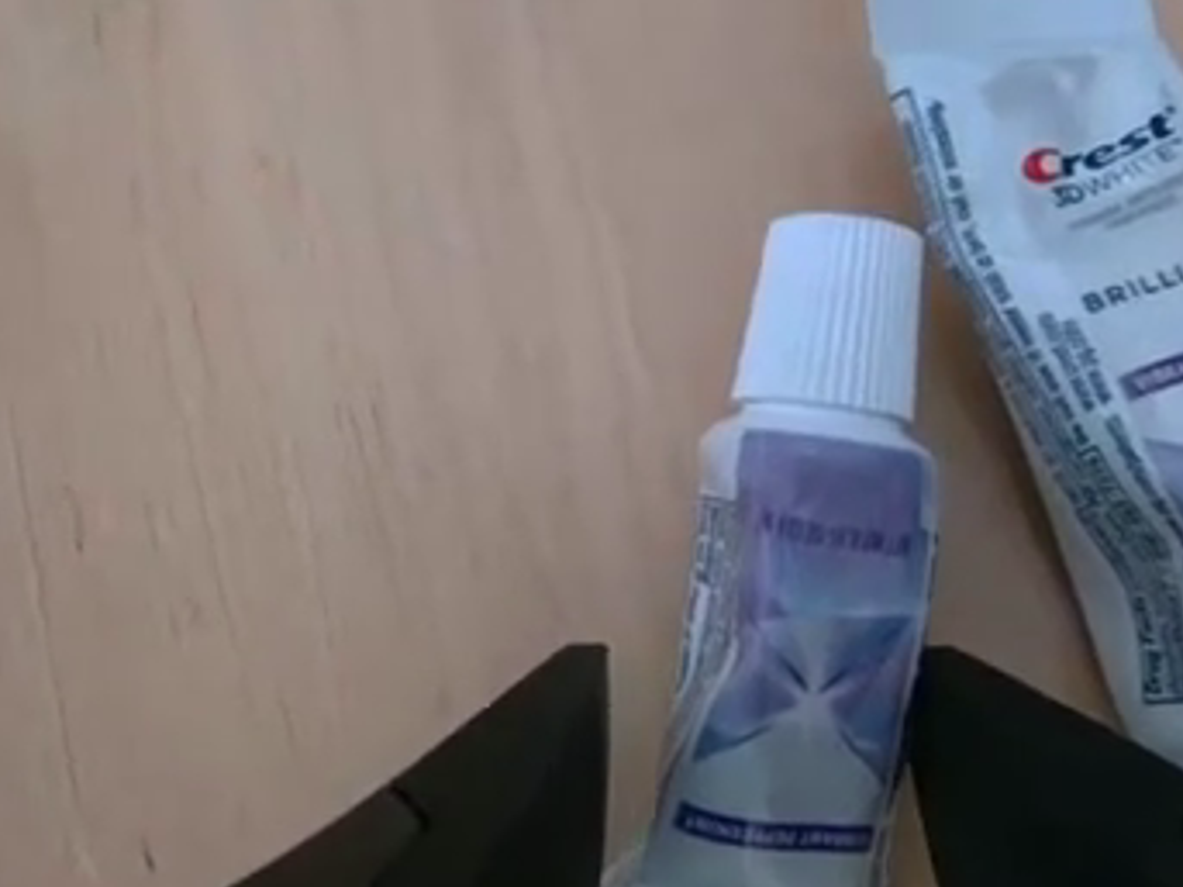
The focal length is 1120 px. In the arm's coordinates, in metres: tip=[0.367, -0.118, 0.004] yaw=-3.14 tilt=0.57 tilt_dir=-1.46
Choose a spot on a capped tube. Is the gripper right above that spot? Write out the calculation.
Capped tube: pixel (815, 643)
Spot straight below the gripper: (767, 705)
Offset right in the picture ≈ 0.004 m
Offset up in the picture ≈ 0.005 m
Picture right, in the arm's axes = (cos(yaw), sin(yaw)) = (cos(-3.14), sin(-3.14)) = (-1.000, -0.002)
Picture up, in the arm's axes = (-sin(yaw), cos(yaw)) = (0.002, -1.000)
Move = offset right · picture right + offset up · picture up = 0.004 · (-1.000, -0.002) + 0.005 · (0.002, -1.000) = (-0.004, -0.005) m
Target = tip + move = (0.367, -0.118) + (-0.004, -0.005) = (0.363, -0.123) m
Length of the move = √((-0.004)² + (-0.005)²) = 0.006 m
Lined up (within 0.02 m)? 0.006 < 0.02, so yes
